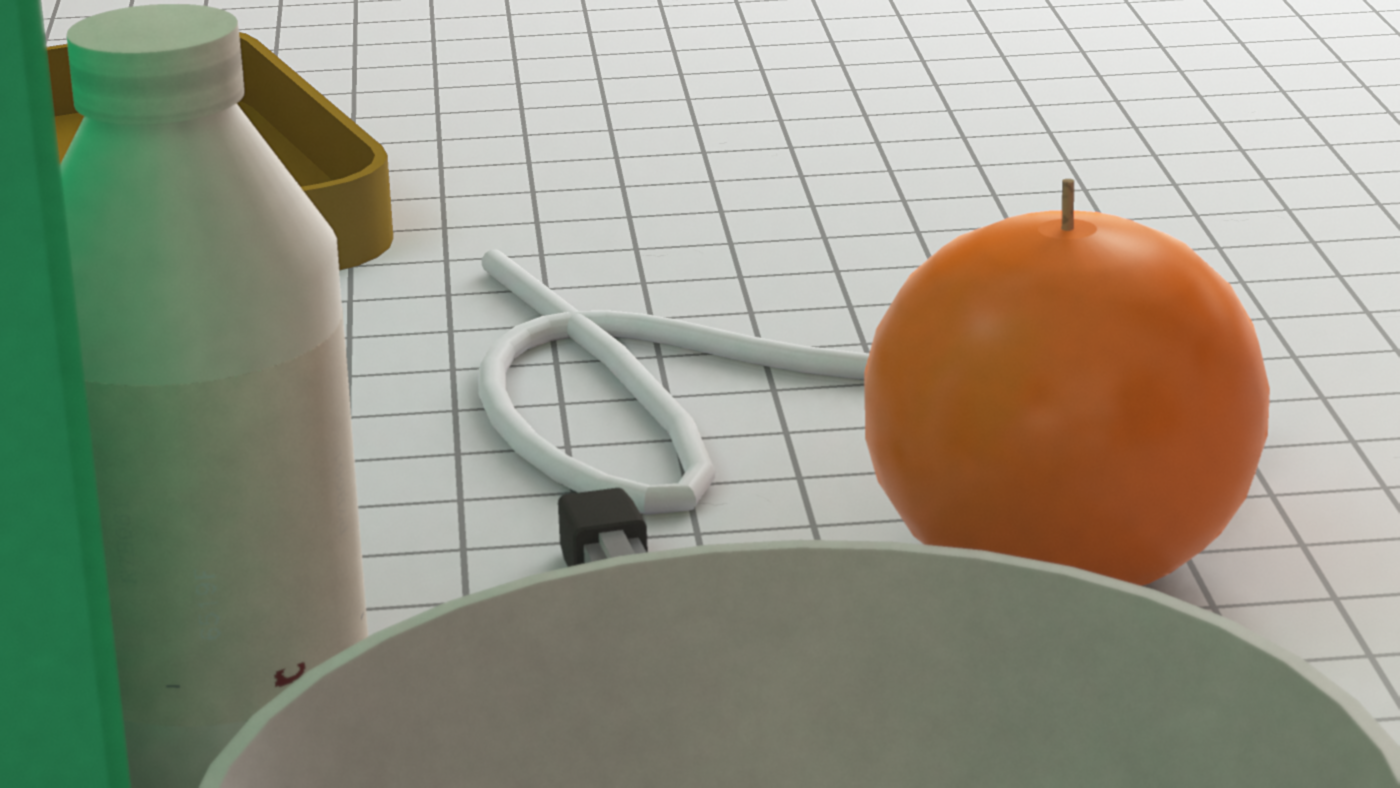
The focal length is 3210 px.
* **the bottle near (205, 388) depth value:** 564 mm.
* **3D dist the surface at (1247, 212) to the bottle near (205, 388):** 386 mm.
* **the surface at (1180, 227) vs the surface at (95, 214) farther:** The surface at (1180, 227).
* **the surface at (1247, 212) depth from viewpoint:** 867 mm.
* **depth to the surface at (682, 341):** 786 mm.
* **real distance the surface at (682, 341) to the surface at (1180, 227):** 154 mm.
